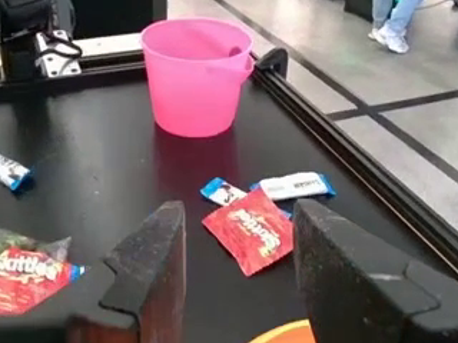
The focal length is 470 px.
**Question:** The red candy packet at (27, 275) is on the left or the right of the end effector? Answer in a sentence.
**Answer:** For the red candy packet at (27, 275), it's left.

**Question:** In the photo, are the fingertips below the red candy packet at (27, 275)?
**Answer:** No.

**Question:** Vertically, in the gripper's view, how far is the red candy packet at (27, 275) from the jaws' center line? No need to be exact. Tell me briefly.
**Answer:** 0.18 metres down.

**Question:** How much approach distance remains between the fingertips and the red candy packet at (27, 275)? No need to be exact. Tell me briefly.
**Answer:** 0.23 metres more.

